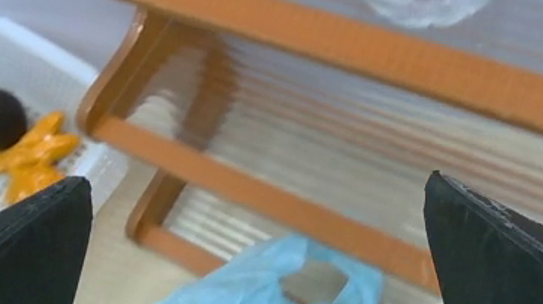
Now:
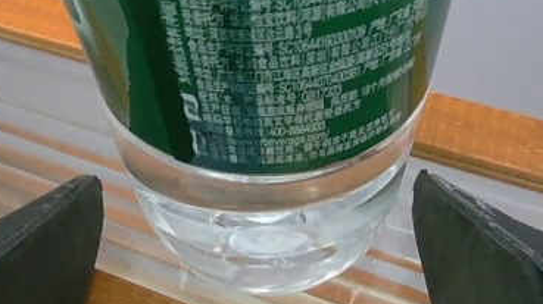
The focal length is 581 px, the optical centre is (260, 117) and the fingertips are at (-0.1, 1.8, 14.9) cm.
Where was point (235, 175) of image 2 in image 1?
out of view
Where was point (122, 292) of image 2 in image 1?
[336, 20]
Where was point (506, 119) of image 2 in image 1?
out of view
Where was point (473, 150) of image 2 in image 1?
out of view
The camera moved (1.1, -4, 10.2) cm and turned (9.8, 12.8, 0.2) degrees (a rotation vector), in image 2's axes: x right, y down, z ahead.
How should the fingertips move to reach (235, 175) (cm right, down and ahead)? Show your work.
Same point in image 1: out of view, so can't triangulate
Estimated depth ≈ 9.6 cm
Right of the camera = (x - centre x) × depth / focal length = (235 - 260) × 9.6 / 581 = -0.4 cm
Down from the camera = (y - centre y) × depth / focal length = (175 - 117) × 9.6 / 581 = 1.0 cm
From the fingertips = (right, down, depth) - fingertips = (-0.4, 1.0, 9.6) - (-0.1, 1.8, 14.9) = (-0.3, -0.8, -5.3) cm
If I closed now, would that point be between the fingertips? no
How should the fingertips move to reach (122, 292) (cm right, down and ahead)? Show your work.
Same point in image 1: (336, 20)
Lens distortion: small
With the camera's turn undone = (336, 20) rotated by (-9.8, -12.8, -0.2) degrees = (205, 121)
Disparity in y = 121 - 292 = -171 px
Pixels from centre = 121 - 117 = 4 px
Depth = (focal length × move down - pixels from centre × move ahead) / disparity = (581 × (-4) - 4 × 10.2) / (-171) = (-2324 - 40.8) / (-171) = -2364.8 / (-171) = 13.8 cm
Right of the camera = (x - centre x) × depth / focal length = (122 - 260) × 13.8 / 581 = -3.3 cm
Down from the camera = (y - centre y) × depth / focal length = (292 - 117) × 13.8 / 581 = 4.2 cm
From the fingertips = (right, down, depth) - fingertips = (-3.3, 4.2, 13.8) - (-0.1, 1.8, 14.9) = (-3.2, 2.4, -1.1) cm
If I closed now, would that point be between the fingertips? maybe
